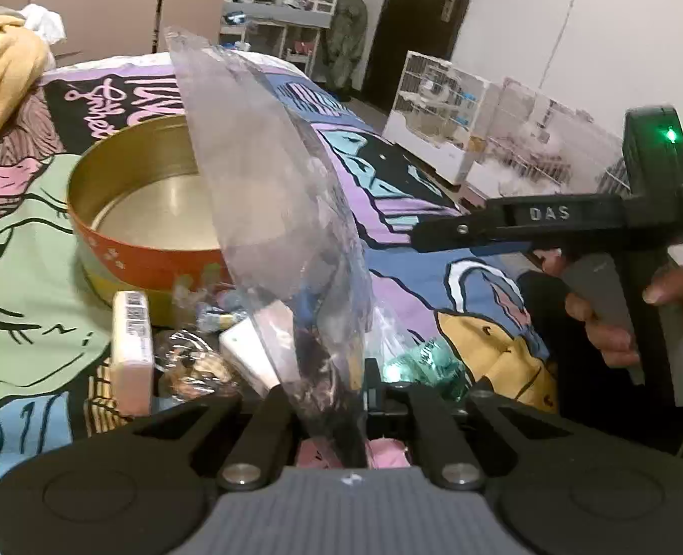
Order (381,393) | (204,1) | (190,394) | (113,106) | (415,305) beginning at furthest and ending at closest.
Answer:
(204,1)
(113,106)
(415,305)
(190,394)
(381,393)

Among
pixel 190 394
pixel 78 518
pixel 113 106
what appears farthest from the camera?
pixel 113 106

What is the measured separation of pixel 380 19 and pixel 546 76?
1.58 m

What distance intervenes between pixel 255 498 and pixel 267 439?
0.063ft

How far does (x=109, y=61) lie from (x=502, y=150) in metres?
1.60

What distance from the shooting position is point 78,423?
185 mm

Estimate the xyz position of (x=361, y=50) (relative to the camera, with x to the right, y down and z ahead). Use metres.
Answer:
(0.144, -1.759, 2.524)

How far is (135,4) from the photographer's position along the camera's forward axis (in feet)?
4.67

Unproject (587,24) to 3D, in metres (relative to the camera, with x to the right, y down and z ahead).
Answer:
(1.223, -1.273, 1.248)

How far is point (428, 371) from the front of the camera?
0.26m

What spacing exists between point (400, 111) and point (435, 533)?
225.8 cm

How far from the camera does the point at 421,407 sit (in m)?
0.09

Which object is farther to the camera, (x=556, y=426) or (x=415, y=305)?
(x=415, y=305)

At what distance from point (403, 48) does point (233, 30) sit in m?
1.31

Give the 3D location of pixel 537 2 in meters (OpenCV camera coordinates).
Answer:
(1.069, -1.527, 1.445)

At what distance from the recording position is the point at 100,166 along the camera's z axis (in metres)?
0.32

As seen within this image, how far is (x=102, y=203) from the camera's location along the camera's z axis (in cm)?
33.7

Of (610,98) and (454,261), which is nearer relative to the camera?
(454,261)

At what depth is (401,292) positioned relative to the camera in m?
0.36

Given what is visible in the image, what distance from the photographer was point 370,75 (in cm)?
280.4

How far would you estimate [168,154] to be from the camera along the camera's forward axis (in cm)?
39.2

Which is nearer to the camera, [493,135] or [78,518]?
[78,518]

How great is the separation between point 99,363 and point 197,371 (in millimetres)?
93
